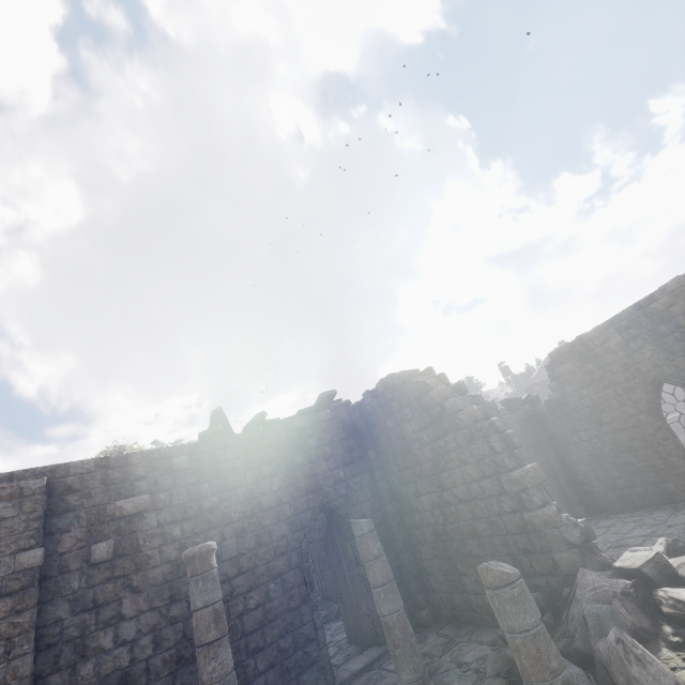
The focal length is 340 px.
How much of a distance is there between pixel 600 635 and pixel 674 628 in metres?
0.99

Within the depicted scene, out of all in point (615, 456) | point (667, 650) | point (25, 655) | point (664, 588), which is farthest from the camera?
point (615, 456)

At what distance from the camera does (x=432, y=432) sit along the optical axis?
968cm

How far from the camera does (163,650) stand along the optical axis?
7.50 meters

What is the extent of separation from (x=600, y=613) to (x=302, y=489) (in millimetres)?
7445

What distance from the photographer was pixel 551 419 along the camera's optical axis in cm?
1628

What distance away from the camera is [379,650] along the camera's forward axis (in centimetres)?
930

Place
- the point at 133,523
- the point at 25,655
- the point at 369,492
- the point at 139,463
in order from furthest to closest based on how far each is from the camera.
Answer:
1. the point at 369,492
2. the point at 139,463
3. the point at 133,523
4. the point at 25,655

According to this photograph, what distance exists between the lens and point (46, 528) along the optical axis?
303 inches

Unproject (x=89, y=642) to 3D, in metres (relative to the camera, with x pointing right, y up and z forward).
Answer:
(-5.23, -6.21, 7.08)

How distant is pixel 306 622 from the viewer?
888 cm

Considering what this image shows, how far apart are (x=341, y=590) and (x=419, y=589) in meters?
2.45

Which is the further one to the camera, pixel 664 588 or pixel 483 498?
pixel 483 498

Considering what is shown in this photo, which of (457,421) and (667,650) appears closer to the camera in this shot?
(667,650)

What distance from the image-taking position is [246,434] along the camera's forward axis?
10852mm

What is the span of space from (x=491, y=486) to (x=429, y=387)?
9.29 feet

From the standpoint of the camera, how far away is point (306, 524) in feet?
33.3

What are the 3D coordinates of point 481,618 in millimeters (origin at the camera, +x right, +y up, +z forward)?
(3481, -6922, 8602)

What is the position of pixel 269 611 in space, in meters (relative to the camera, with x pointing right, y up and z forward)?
(-1.86, -6.82, 8.68)

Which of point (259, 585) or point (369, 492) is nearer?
point (259, 585)

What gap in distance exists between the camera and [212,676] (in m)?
5.46

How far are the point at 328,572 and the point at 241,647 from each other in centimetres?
854

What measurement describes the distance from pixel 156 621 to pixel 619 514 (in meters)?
16.1
